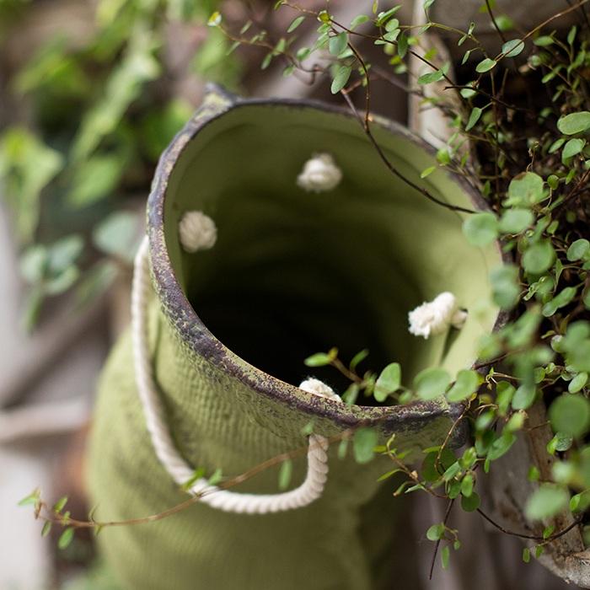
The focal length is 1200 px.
Prompt: What's the span of the rope knot at (437, 316) along its longest direction? Answer in a sentence.
Response: The estimate for the length of the rope knot at (437, 316) is 25 millimetres.

Prompt: With the gripper opened to 200 millimetres, will the planter rim at (228, 356) fit between the fingers? Write 1 for yes and 0 for no.
Response: 1

Prompt: Tell me how far into the scene the planter rim at (228, 356) sits, measured from the camera. Answer in a sentence.
Response: The camera sees the planter rim at (228, 356) at a depth of 481 millimetres.

Prompt: Distance between the thin stem at (393, 168) and the planter rim at (228, 356) please
Answer in a sentence.
Response: The thin stem at (393, 168) and the planter rim at (228, 356) are 127 millimetres apart.

